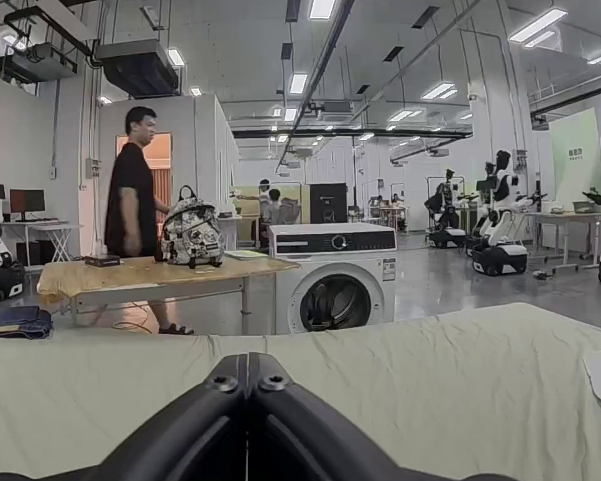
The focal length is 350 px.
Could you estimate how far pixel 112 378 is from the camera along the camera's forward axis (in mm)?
723

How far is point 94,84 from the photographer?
540.2 cm

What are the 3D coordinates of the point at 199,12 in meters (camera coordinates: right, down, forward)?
(-2.002, -4.829, 6.220)

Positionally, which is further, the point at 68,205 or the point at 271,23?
the point at 271,23

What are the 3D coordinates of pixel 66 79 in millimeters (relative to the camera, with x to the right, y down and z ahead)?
(-4202, -2890, 5006)

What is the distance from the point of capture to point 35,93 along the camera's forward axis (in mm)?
4850

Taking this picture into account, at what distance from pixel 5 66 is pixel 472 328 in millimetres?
6688

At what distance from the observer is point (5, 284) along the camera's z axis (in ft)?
9.002

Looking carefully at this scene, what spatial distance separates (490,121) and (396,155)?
2.660 metres

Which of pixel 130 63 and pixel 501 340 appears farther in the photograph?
pixel 130 63

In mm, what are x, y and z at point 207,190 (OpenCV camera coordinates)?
(-1710, -909, 6310)

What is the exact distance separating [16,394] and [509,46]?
832.5 centimetres

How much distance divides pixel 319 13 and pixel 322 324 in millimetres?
3998

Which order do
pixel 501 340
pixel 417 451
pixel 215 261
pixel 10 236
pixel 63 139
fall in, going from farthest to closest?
pixel 63 139 > pixel 10 236 > pixel 215 261 > pixel 501 340 > pixel 417 451

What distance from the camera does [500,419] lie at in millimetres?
576

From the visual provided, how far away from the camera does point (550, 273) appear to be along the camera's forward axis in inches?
151.89

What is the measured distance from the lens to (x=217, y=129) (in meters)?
6.440

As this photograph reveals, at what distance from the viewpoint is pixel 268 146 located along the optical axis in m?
8.234

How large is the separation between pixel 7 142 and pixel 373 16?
7.871 meters

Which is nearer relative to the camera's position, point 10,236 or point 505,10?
point 10,236

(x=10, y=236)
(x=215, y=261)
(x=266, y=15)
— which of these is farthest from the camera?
(x=266, y=15)

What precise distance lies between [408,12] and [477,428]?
8.504 metres

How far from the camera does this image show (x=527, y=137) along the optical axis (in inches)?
232.78
